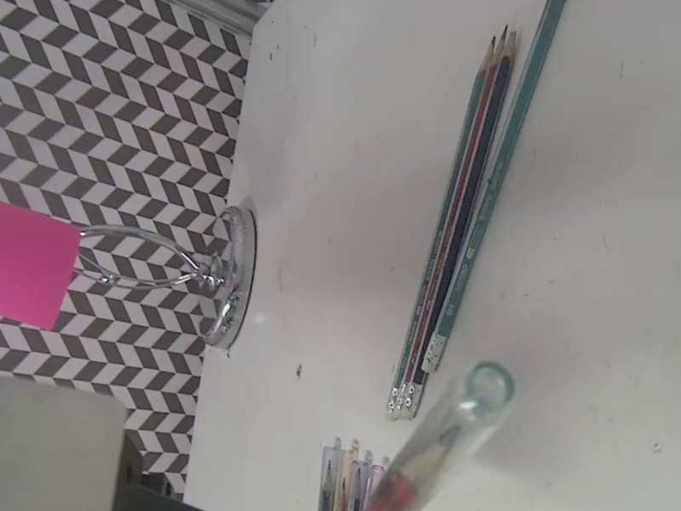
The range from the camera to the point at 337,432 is 34 cm.
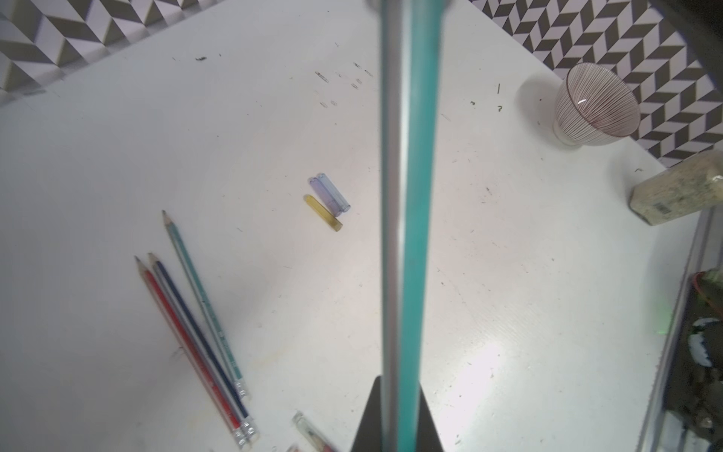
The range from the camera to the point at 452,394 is 25 cm.
